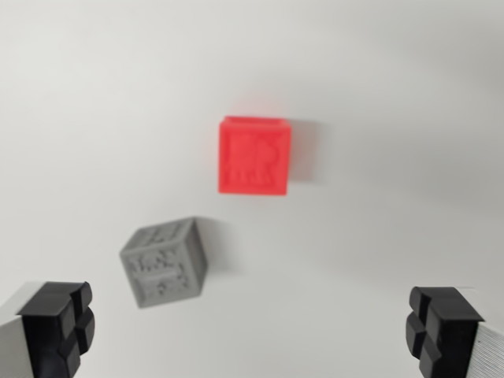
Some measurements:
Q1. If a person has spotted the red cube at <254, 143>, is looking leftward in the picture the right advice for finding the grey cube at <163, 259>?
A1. yes

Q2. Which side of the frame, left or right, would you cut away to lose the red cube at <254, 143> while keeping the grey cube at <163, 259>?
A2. right

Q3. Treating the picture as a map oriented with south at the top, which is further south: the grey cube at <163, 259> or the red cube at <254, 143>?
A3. the red cube

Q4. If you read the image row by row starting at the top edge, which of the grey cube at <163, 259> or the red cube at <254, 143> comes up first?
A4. the red cube

